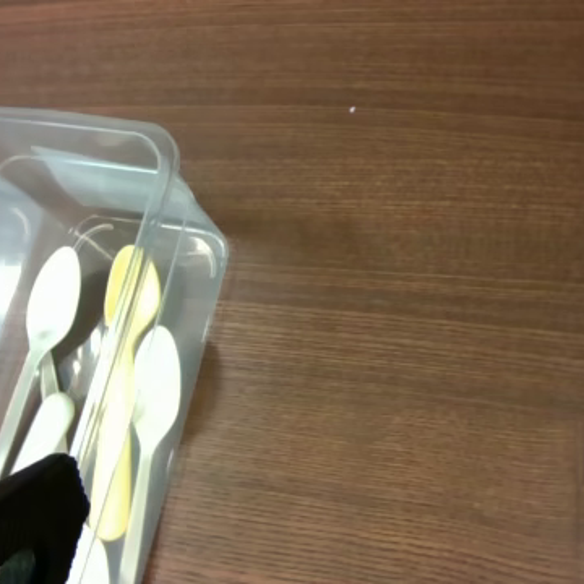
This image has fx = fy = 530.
How far away is the yellow utensil @ (127,281) from the hand's fingertips? Answer in inches.
About 6.4 inches
does the spoon @ (55,289) fall within 20 inches of gripper tips
Yep
